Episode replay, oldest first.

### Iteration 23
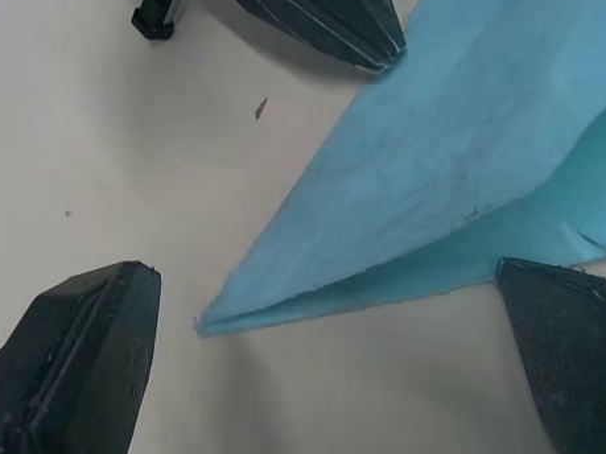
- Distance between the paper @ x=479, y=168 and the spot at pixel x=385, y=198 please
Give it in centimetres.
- 2.3 centimeters
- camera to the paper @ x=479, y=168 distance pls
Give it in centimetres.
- 10.6 centimeters
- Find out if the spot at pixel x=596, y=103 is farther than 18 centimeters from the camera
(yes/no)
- no

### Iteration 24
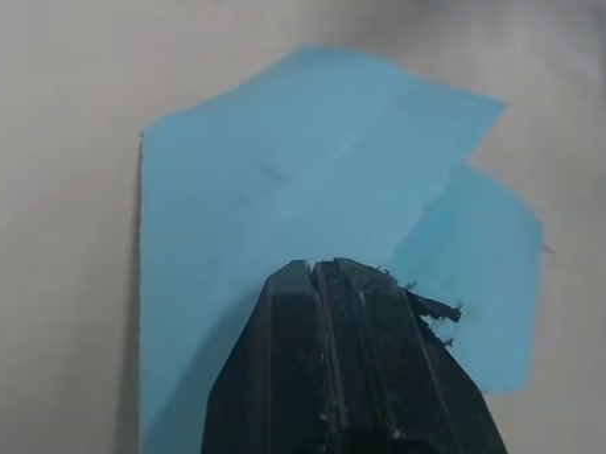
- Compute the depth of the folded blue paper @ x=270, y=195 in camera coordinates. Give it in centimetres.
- 11.9 centimeters
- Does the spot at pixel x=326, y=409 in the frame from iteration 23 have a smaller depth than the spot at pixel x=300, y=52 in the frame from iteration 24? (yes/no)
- yes
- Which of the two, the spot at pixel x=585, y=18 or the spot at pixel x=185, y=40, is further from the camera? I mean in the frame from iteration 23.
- the spot at pixel x=185, y=40
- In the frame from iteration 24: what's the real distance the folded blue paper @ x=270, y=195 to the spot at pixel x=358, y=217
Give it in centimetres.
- 2.1 centimeters
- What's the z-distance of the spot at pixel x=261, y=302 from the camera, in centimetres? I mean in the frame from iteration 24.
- 7.9 centimeters
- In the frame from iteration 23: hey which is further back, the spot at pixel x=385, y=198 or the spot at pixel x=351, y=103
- the spot at pixel x=351, y=103
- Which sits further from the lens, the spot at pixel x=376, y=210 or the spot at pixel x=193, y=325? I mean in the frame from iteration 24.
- the spot at pixel x=376, y=210
